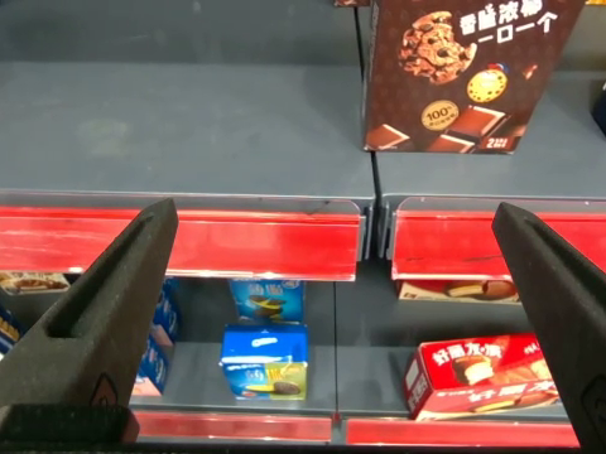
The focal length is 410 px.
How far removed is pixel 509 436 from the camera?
507 mm

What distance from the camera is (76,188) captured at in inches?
9.17

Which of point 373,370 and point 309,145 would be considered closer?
point 309,145

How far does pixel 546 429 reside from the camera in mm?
507

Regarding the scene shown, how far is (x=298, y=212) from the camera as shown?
0.225m

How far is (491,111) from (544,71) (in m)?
0.029

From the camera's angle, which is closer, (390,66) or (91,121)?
(390,66)

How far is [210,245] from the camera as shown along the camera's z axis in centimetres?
23.1

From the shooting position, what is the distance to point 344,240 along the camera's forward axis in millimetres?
223

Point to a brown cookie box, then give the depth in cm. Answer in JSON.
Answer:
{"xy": [461, 69], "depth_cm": 19.8}

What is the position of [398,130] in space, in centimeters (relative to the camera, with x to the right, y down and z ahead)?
(5.3, -5.4, 22.7)

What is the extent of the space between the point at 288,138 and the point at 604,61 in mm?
242

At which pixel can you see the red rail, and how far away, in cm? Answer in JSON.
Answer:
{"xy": [222, 240], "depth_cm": 22.8}

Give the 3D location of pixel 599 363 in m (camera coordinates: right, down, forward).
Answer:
(0.057, 0.026, 0.078)

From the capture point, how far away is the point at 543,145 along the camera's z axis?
0.239 meters

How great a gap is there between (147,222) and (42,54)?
312 millimetres

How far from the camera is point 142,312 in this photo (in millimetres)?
95

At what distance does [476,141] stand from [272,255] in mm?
131

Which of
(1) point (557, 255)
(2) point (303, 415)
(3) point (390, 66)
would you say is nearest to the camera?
(1) point (557, 255)
